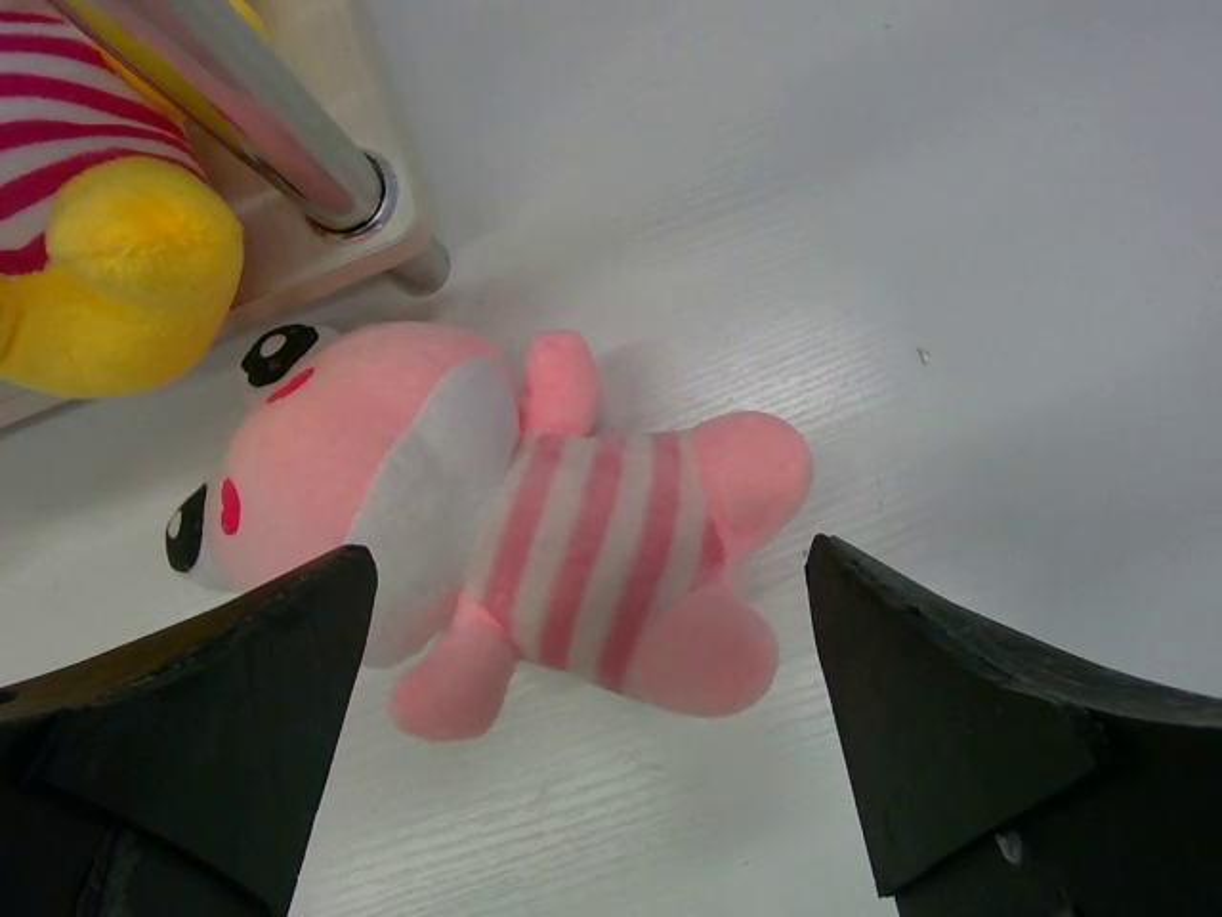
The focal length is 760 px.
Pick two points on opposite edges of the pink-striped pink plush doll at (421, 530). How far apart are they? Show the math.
Real span: about 18.2 cm
Edge pixels: (173, 514), (749, 552)
Span in pixels = sqrt((749 - 173)^2 + (552 - 514)^2) = 577 px
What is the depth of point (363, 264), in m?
0.236
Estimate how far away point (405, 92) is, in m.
0.306
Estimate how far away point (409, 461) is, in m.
0.205
